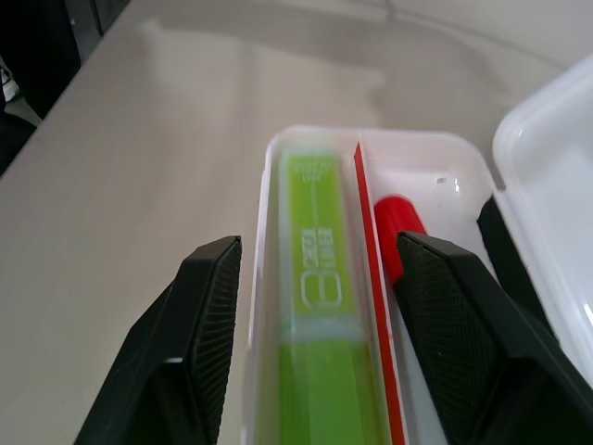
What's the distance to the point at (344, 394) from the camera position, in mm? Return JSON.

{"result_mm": 99}

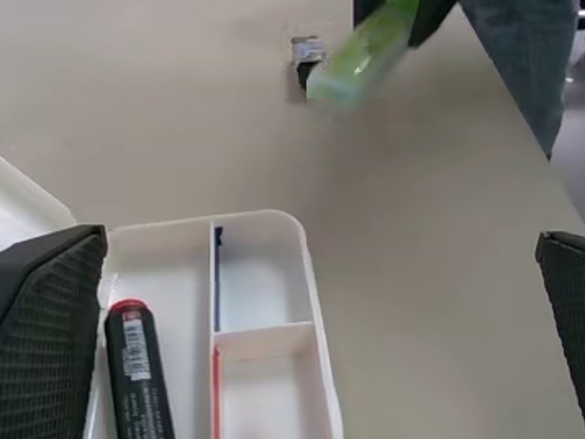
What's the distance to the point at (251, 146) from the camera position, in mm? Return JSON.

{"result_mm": 338}

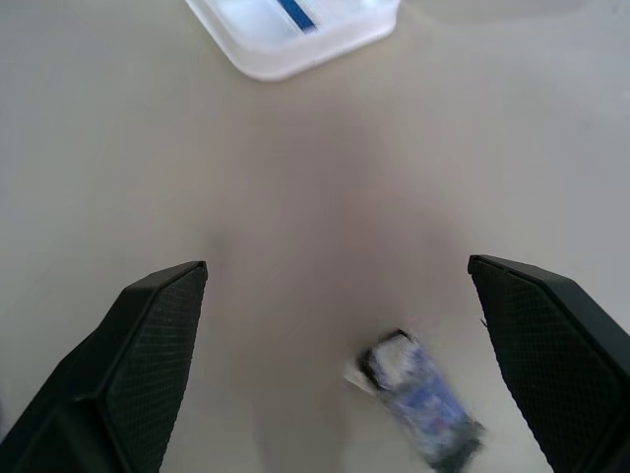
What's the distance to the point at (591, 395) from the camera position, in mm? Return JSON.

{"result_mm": 59}

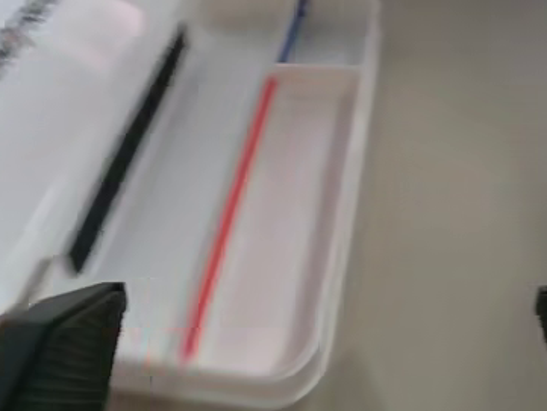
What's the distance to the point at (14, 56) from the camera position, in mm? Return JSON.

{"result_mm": 187}

